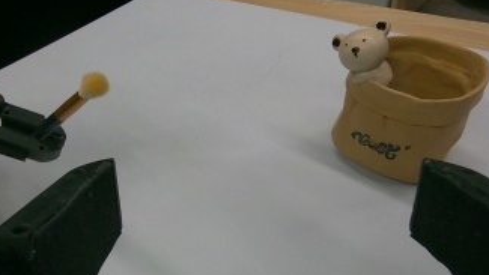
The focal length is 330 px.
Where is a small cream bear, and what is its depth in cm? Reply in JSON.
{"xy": [361, 47], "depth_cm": 18.4}
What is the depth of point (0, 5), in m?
1.090
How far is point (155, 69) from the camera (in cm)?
40.3
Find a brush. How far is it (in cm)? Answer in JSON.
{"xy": [95, 86], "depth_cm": 15.1}
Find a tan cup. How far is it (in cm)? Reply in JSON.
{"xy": [399, 126], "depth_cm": 19.6}
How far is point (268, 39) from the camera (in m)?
0.404
